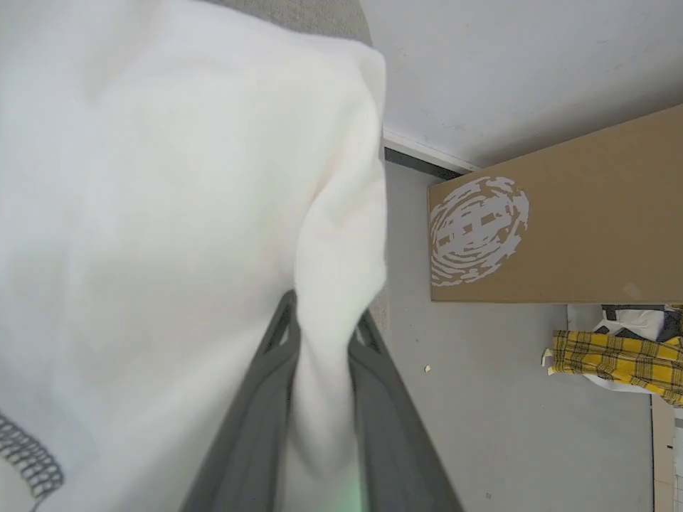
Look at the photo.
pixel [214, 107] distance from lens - 5 in
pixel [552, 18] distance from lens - 14 in
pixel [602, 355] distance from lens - 35 in
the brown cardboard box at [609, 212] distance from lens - 20 in
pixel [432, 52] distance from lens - 16 in
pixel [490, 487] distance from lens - 31 in
